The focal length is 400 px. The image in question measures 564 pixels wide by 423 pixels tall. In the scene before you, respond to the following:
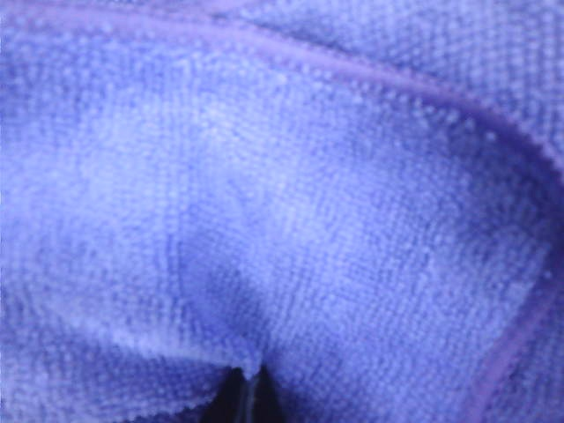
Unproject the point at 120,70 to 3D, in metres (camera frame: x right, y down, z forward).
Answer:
(-0.035, -0.030, 0.083)

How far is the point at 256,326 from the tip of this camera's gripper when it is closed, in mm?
11

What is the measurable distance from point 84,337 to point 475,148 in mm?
98

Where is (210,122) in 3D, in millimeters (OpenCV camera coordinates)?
(-18, -21, 92)

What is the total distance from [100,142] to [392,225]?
6.9 cm

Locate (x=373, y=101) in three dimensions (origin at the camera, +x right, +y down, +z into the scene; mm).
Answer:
(19, -25, 89)

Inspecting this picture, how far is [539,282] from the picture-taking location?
0.089 m

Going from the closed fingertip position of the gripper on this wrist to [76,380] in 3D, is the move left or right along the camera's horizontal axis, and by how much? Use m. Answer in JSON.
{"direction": "left", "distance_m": 0.039}

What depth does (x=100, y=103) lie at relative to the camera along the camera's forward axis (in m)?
0.086

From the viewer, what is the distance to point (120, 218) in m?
0.093

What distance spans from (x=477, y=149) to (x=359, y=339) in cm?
5.1

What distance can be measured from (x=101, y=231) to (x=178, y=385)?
0.040 m

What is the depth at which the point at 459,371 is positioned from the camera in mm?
91

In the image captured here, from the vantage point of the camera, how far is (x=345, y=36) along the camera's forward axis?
0.277ft

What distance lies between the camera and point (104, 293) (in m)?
0.094

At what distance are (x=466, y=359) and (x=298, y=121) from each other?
6.7cm

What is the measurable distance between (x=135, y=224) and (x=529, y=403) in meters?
0.097

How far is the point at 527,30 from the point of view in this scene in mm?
77

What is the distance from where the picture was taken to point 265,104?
90 millimetres

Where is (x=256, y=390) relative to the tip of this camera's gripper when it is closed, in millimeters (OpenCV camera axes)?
(2, 0, -10)

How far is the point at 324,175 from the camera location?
0.313 feet
